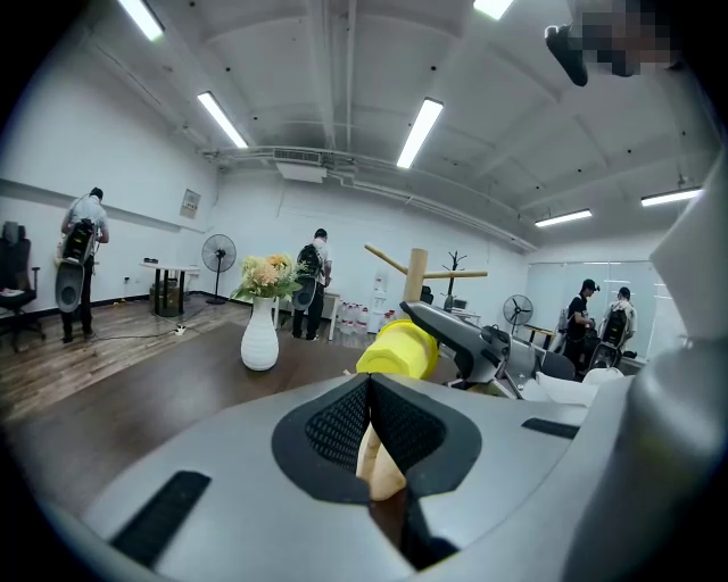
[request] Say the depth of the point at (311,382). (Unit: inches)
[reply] 15.7
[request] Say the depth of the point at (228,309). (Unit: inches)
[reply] 104.4
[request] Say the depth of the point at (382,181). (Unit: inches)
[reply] 121.7
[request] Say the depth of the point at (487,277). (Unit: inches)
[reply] 139.1
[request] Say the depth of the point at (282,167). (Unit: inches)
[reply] 98.8
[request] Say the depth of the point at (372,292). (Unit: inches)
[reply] 128.3
